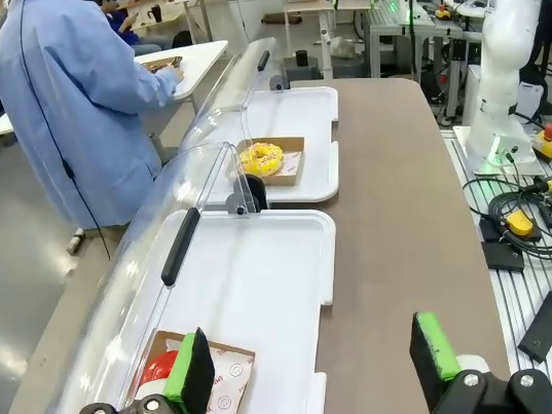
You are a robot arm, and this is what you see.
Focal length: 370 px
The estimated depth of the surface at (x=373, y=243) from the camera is 577 millimeters.
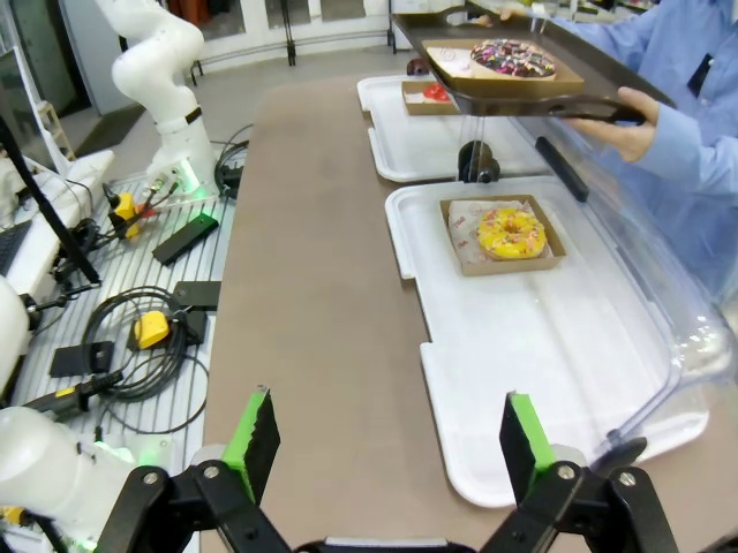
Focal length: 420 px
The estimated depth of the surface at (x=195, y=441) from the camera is 544 millimeters.
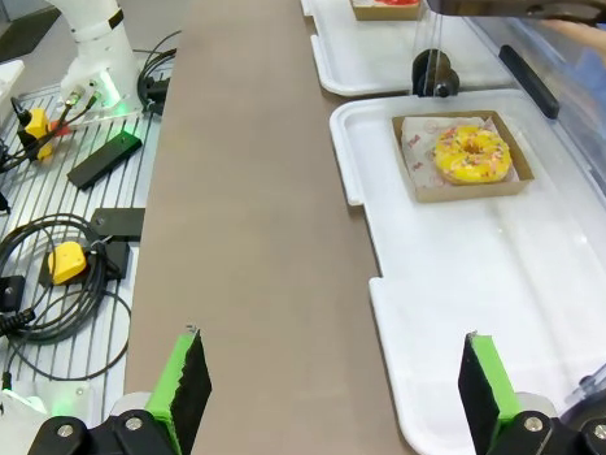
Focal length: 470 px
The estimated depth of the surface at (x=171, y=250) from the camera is 508 millimeters.
